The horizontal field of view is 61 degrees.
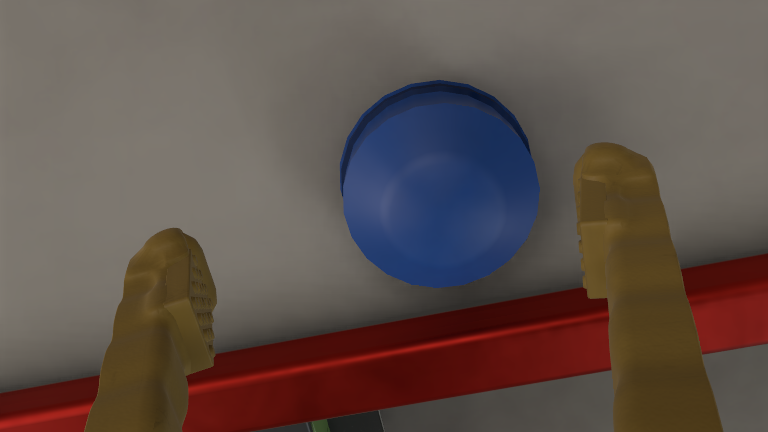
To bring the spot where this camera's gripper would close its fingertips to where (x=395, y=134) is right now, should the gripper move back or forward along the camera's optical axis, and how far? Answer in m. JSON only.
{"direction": "forward", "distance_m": 0.045}

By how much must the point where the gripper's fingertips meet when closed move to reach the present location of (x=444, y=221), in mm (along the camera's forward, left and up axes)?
(46, -19, 1)

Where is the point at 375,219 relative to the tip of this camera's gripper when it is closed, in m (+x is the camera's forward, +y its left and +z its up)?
(0.050, 0.004, 0.002)

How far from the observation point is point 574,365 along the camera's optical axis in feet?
0.847

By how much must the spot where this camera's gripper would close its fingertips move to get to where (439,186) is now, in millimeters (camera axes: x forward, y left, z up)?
(41, -17, 13)

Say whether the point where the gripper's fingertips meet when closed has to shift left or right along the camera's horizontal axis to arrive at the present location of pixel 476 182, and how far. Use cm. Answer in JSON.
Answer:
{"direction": "right", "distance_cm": 2.9}

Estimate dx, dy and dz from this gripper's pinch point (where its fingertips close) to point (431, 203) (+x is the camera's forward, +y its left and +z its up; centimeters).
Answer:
(4.3, -1.5, 0.7)

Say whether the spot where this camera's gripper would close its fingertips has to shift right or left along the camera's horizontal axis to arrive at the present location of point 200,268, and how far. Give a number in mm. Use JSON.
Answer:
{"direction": "left", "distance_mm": 48}

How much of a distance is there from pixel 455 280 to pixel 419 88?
0.071m

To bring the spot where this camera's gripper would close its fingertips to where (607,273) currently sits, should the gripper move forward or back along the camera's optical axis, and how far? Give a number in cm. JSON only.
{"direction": "back", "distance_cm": 5.7}

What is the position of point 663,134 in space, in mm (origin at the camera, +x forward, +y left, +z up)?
(249, -107, 31)

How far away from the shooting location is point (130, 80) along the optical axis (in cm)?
24.2

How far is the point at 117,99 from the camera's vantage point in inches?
9.64

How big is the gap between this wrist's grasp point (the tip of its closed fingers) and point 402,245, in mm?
50

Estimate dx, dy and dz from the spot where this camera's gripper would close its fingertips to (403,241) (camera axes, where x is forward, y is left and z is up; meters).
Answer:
(0.049, -0.006, -0.005)

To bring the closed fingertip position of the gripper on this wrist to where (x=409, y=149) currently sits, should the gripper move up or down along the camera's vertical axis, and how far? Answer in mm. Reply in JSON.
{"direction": "up", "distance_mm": 25}

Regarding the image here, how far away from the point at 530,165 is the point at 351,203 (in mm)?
64

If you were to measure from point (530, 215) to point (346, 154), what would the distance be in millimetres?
72

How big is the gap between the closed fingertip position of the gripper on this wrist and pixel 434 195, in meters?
0.046

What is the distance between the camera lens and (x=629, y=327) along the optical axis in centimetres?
9.7
